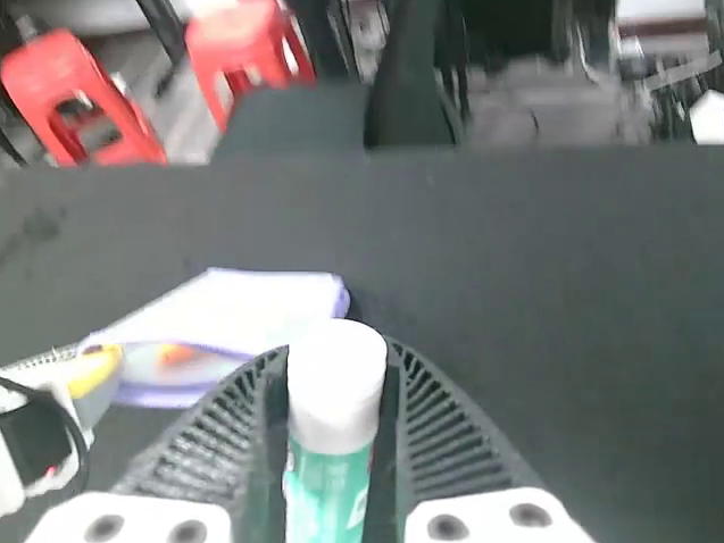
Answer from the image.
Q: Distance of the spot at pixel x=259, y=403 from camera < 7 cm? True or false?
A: false
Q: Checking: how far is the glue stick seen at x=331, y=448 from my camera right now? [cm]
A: approx. 11.5 cm
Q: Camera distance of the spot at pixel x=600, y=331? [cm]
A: approx. 35.7 cm
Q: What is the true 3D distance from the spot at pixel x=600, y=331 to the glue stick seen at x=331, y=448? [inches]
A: approx. 11.7 in
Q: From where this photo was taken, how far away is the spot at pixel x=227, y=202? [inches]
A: approx. 19.7 in
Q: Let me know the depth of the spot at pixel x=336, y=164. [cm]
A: approx. 49.2 cm
